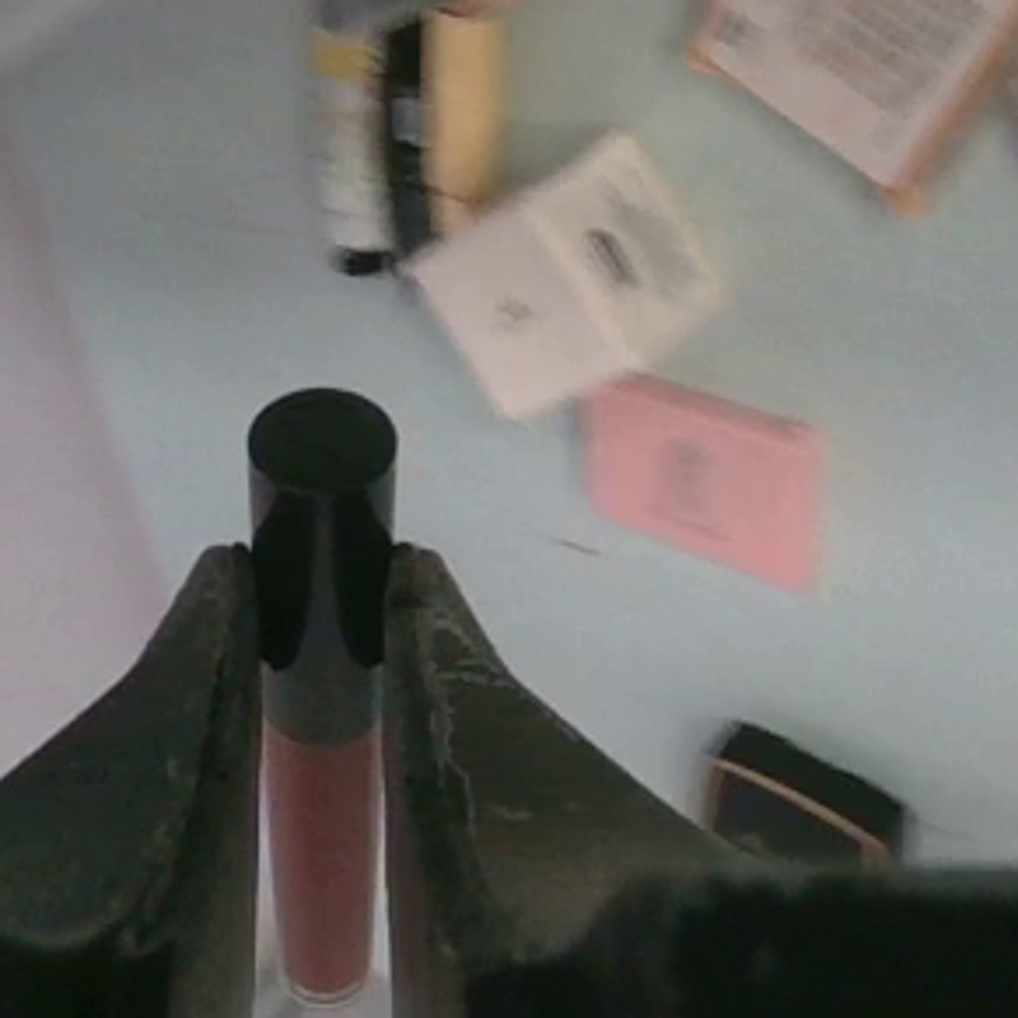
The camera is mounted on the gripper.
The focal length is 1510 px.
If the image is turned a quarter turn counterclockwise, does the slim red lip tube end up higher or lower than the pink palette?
lower
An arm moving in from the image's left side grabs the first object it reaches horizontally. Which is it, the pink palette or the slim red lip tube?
the slim red lip tube
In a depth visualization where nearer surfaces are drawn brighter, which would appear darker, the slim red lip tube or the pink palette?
the pink palette
